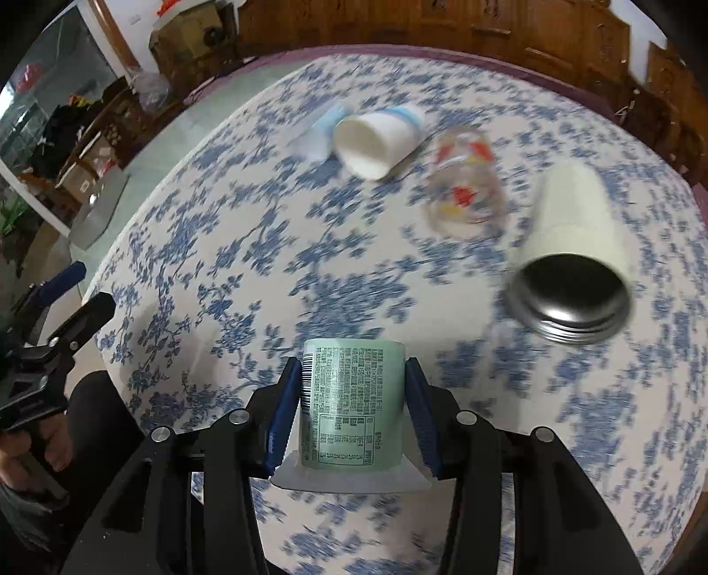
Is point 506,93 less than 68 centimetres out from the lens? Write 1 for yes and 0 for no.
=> 1
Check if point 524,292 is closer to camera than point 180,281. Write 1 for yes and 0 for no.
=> 1
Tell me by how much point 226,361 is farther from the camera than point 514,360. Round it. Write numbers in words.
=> Four centimetres
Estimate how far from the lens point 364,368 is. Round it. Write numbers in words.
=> Ten centimetres
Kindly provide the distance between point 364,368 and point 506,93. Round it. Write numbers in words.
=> Fifty-one centimetres
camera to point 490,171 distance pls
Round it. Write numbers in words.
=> Seventeen centimetres
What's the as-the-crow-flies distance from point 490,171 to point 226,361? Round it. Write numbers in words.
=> Twenty-six centimetres
